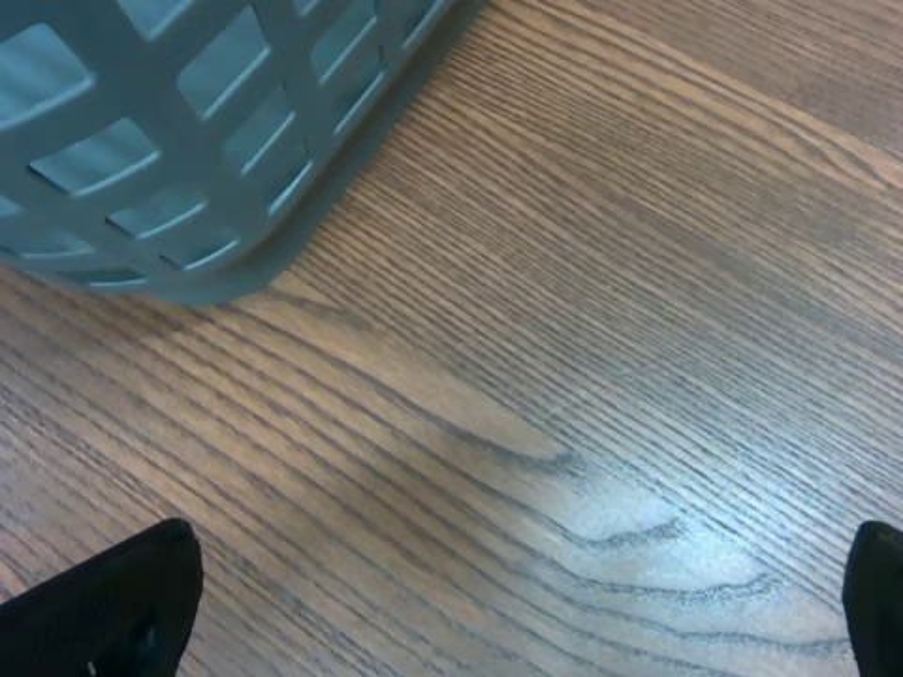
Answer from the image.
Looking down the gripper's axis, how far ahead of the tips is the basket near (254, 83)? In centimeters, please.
7.0 centimeters
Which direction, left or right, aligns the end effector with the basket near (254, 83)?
left
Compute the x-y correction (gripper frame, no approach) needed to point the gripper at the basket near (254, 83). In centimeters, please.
left 5.5 centimeters, up 6.4 centimeters
